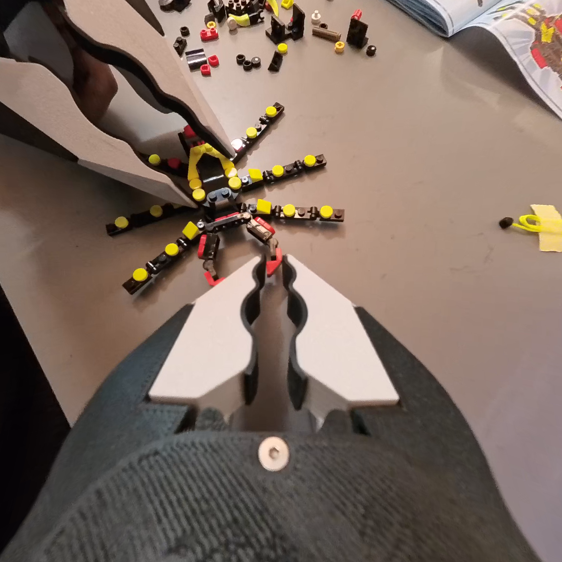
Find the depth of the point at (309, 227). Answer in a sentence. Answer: The point at (309, 227) appears at a camera distance of 0.175 m.
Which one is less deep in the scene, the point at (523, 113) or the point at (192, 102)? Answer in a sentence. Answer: Measured from the camera, the closer of the point at (523, 113) and the point at (192, 102) is the point at (192, 102).
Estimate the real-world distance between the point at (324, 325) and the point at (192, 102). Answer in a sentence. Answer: The Euclidean distance from the point at (324, 325) to the point at (192, 102) measures 0.142 m.
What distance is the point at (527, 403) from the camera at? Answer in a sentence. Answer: Along the camera's viewing axis, the point at (527, 403) is 0.147 m out.
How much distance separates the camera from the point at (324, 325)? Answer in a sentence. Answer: In this image, the depth of the point at (324, 325) is roughly 0.086 m.
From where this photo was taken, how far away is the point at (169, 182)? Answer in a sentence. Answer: The camera sees the point at (169, 182) at a depth of 0.148 m.
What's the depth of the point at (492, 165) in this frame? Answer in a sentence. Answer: The estimated depth of the point at (492, 165) from the camera is 0.188 m.
